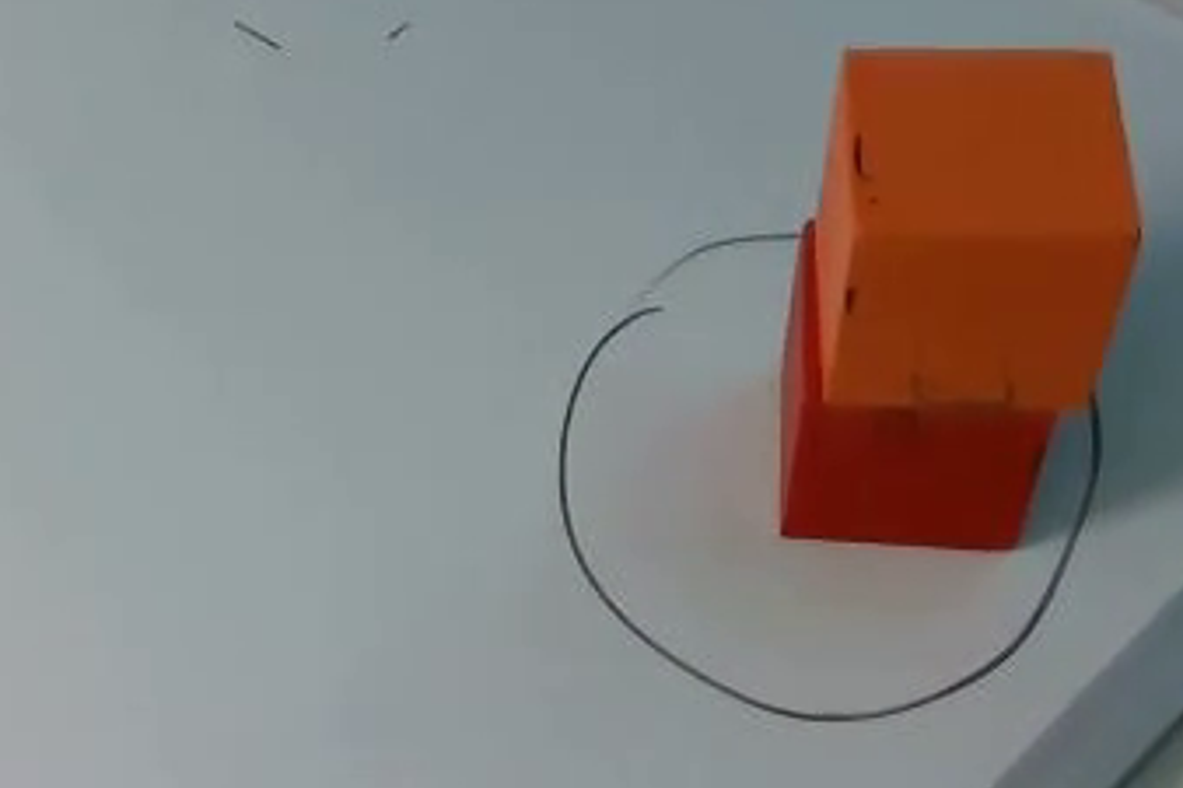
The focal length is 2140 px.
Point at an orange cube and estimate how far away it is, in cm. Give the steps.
Position in the image: (978, 211)
Edges: (978, 50), (978, 404)
Span in the image = 404 - 50 = 354 px
Actual span ≈ 6.8 cm
Distance = focal length × actual span / span in the image = 2140 × 6.8 / 354 = 41.1 cm
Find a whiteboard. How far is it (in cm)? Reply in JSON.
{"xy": [68, 92], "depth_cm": 58.3}
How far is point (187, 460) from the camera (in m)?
0.499
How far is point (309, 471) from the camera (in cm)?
49.4
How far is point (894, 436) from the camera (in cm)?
43.6
